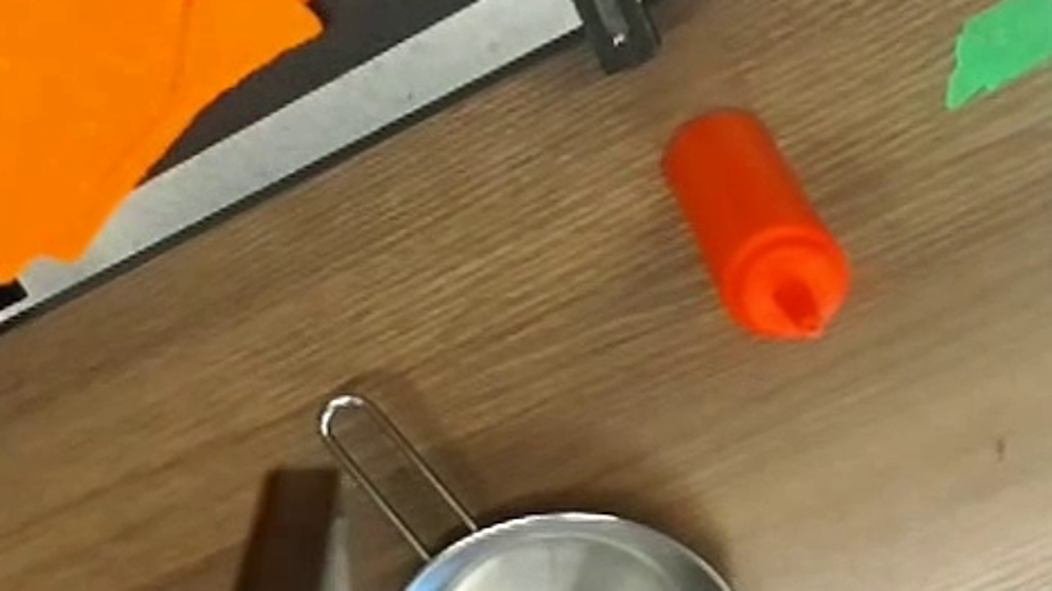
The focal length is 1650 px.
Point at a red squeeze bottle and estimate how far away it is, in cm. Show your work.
Position in the image: (778, 268)
Edge pixels: (703, 253), (807, 201)
Size in pixels = √((807 − 703)² + (253 − 201)²) = 116 px
True size ≈ 3.2 cm
Depth = focal length × true size / size in pixels = 1650 × 3.2 / 116 = 45.5 cm
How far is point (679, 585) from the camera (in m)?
0.59
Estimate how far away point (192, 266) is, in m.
0.54
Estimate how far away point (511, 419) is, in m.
0.56
